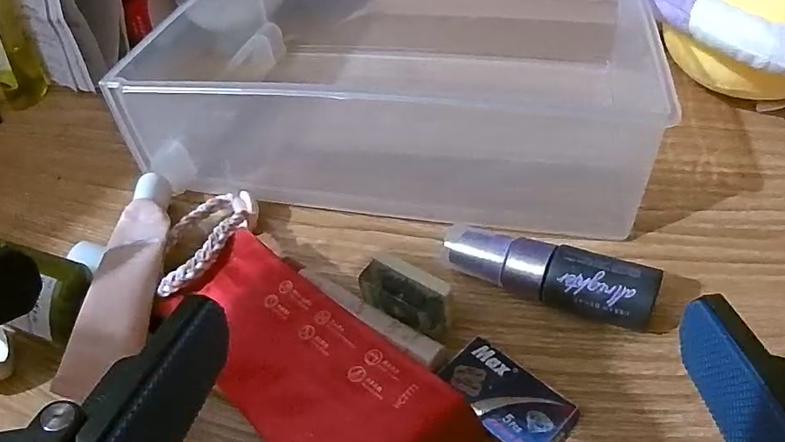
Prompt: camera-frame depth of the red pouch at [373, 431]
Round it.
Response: Somewhere near 15cm.

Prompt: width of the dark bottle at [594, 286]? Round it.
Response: My estimate is 2cm.

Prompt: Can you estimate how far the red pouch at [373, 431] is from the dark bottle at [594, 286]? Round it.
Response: Roughly 9cm in a straight line.

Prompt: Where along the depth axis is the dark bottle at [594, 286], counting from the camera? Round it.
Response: 19cm, roughly.

